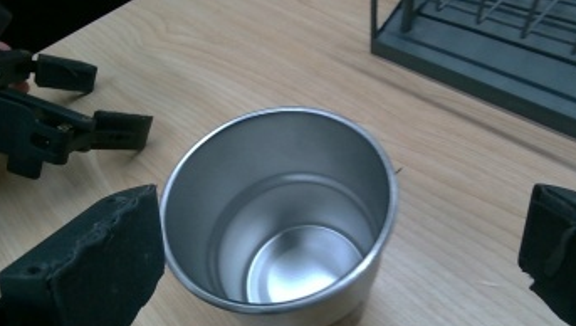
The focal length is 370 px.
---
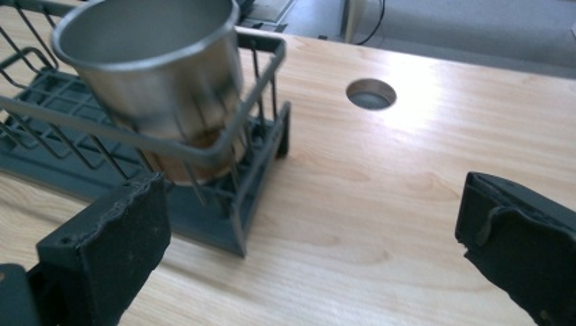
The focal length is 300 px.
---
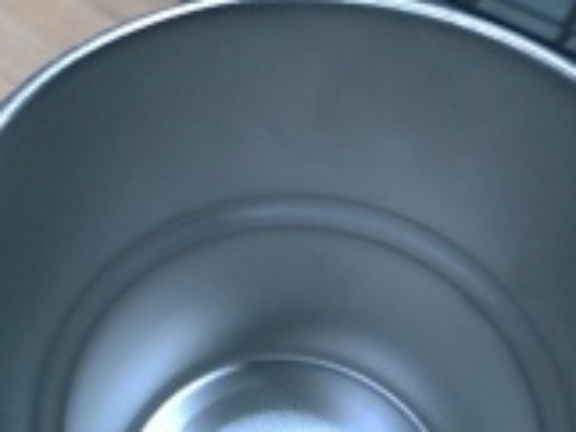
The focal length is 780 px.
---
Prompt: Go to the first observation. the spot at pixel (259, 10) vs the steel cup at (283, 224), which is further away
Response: My answer is the spot at pixel (259, 10).

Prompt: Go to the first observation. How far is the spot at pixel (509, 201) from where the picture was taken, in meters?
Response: 0.190 metres or so.

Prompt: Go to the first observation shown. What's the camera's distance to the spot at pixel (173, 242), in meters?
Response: 0.120 metres from the camera.

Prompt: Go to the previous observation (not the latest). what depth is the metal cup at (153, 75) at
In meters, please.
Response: Looks like 0.107 metres.

